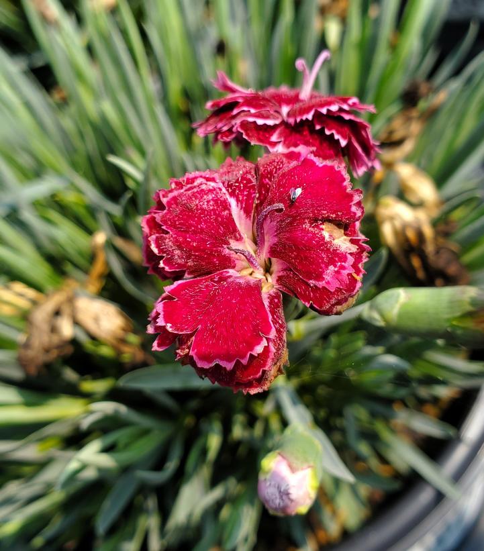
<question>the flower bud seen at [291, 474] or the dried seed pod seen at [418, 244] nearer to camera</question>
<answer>flower bud</answer>
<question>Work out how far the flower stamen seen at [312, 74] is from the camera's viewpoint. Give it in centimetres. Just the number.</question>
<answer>13.9</answer>
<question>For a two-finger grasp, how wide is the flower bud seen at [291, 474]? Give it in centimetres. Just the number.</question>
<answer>1.1</answer>
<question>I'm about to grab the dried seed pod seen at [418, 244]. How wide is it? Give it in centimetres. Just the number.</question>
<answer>1.1</answer>
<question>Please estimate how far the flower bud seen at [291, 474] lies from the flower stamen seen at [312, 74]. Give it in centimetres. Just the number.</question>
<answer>7.7</answer>
